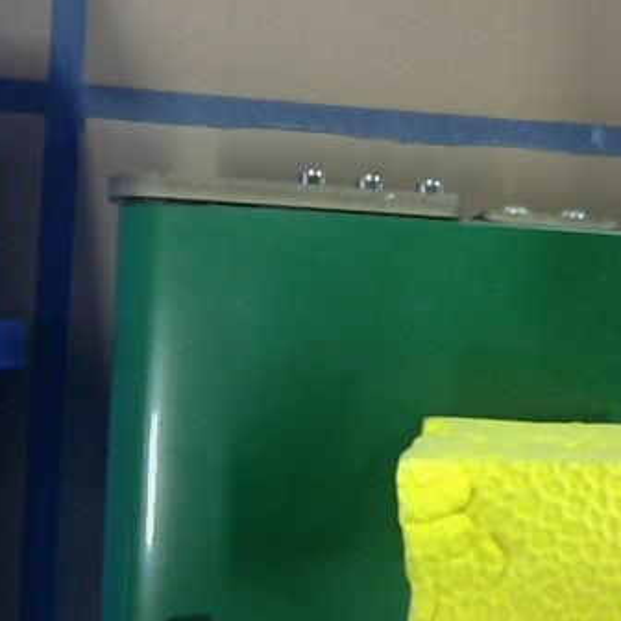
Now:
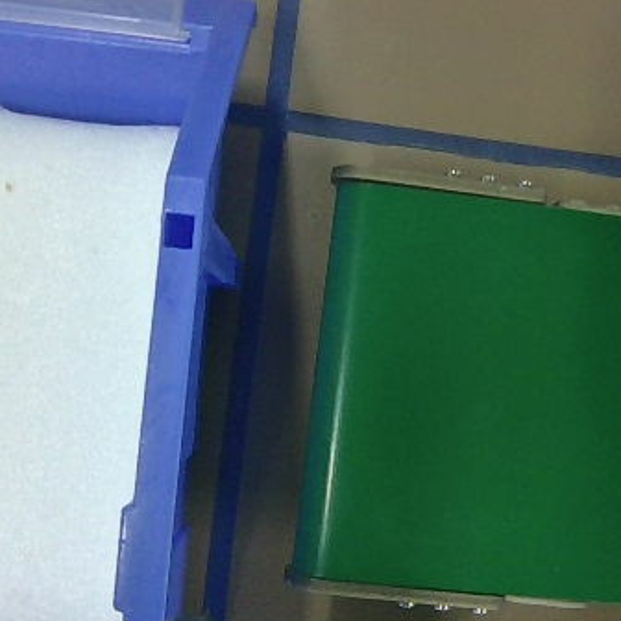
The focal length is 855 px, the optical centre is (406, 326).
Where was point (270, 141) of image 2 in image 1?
[60, 132]
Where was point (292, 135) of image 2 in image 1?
[93, 122]
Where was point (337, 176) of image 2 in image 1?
[116, 194]
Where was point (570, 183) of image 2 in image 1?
[514, 168]
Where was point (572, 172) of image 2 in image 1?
[516, 152]
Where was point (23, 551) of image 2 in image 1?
out of view
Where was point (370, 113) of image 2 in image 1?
[209, 82]
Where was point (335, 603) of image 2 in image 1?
out of view
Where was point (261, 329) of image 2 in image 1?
[65, 416]
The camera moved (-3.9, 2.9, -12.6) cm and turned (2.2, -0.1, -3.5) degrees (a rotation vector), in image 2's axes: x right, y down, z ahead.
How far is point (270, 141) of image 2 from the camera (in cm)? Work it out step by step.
Same point in image 1: (60, 132)
Lens distortion: small
Without the rotation = (60, 132) rotated by (-2.2, 0.1, 3.5) degrees = (76, 146)
Shift in x = 76 - 270 = -194 px
Pixels from centre = 76 - 406 = -330 px
Depth = (focal length * move right - pixels from centre * move ahead) / shift = (855 * (-3.9) - (-330) * (-12.6)) / (-194) = (-3334.5 - 4158) / (-194) = -7492.5 / (-194) = 38.6 cm
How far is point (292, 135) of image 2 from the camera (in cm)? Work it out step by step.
Same point in image 1: (93, 122)
Lens distortion: small
Without the rotation = (93, 122) rotated by (-2.2, 0.1, 3.5) degrees = (109, 138)
Shift in x = 109 - 292 = -183 px
Pixels from centre = 109 - 406 = -297 px
Depth = (focal length * move right - pixels from centre * move ahead) / shift = (855 * (-3.9) - (-297) * (-12.6)) / (-183) = (-3334.5 - 3742.2) / (-183) = -7076.7 / (-183) = 38.7 cm
